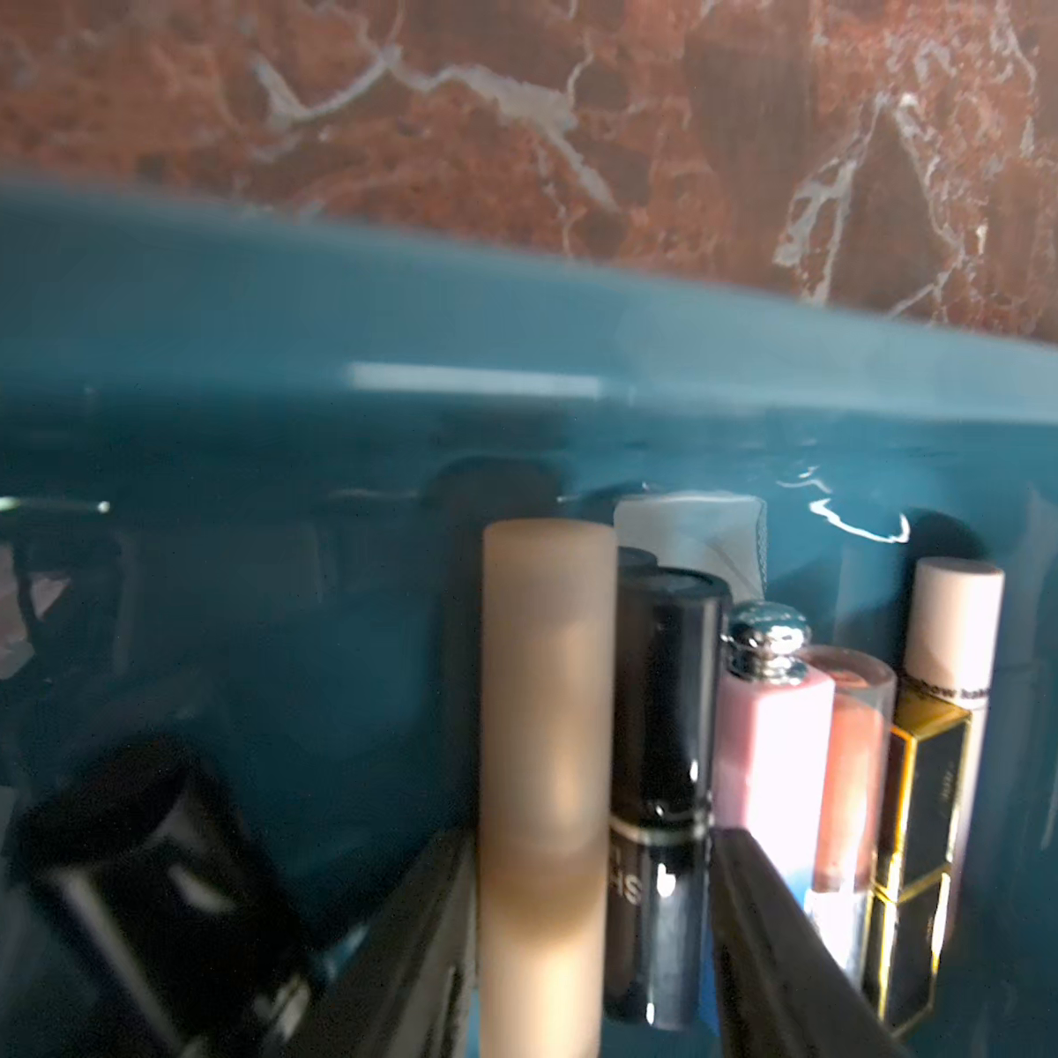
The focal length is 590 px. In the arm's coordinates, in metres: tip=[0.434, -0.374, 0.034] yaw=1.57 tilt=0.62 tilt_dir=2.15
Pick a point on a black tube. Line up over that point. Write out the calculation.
Black tube: at (666, 733)
Going straight down, the gripper lands at: (592, 861)
Gap right in the image ~ 0.013 m
Gap up in the image ~ 0.018 m
Image right, in the arm's axes = (cos(yaw), sin(yaw)) = (cos(1.57), sin(1.57)) = (0.001, 1.000)
Image up, in the arm's axes = (-sin(yaw), cos(yaw)) = (-1.000, 0.001)
Move = gap right * image right + gap up * image up = 0.013 * (0.001, 1.000) + 0.018 * (-1.000, 0.001) = (-0.018, 0.013) m
New position = tip + move = (0.434, -0.374) + (-0.018, 0.013) = (0.416, -0.361) m
Length of the move = sqrt((-0.018)**2 + 0.013**2) = 0.022 m
Lined up already (within 0.02 m)? 0.022 >= 0.02, so no
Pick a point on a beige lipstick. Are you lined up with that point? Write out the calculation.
Beige lipstick: at (547, 733)
Going straight down, the gripper lands at: (592, 861)
Gap right in the image ~ -0.010 m
Gap up in the image ~ 0.024 m
Image right, in the arm's axes = (cos(yaw), sin(yaw)) = (cos(1.57), sin(1.57)) = (0.001, 1.000)
Image up, in the arm's axes = (-sin(yaw), cos(yaw)) = (-1.000, 0.001)
Move = gap right * image right + gap up * image up = -0.010 * (0.001, 1.000) + 0.024 * (-1.000, 0.001) = (-0.024, -0.010) m
New position = tip + move = (0.434, -0.374) + (-0.024, -0.010) = (0.410, -0.384) m
Length of the move = sqrt((-0.024)**2 + (-0.010)**2) = 0.026 m
Lined up (within 0.02 m)? 0.026 >= 0.02, so no
